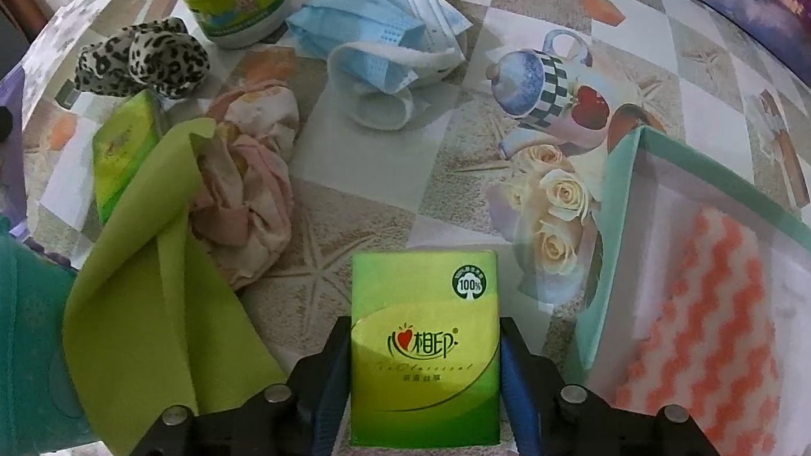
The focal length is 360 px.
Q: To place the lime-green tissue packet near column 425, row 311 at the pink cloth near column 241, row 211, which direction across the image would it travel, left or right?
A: left
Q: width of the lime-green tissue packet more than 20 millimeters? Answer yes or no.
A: yes
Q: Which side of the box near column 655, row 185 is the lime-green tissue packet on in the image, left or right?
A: left
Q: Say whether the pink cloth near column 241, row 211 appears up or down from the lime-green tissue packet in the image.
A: up
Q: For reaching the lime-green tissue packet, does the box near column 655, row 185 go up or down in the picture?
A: down
